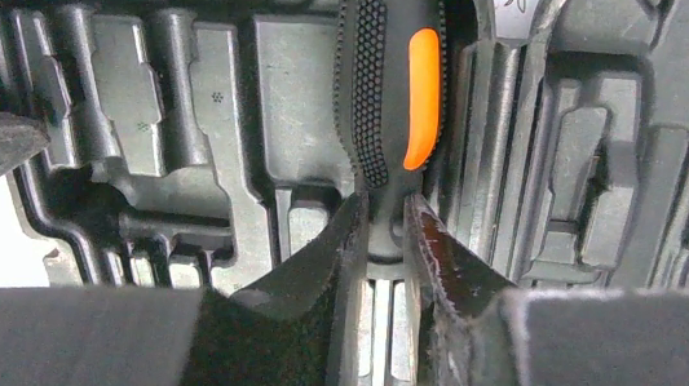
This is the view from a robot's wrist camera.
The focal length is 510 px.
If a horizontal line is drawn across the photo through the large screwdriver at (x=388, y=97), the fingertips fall below it.
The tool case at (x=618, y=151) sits 6.8 cm from the gripper's fingertips.
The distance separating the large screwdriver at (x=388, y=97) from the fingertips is 3.6 cm.
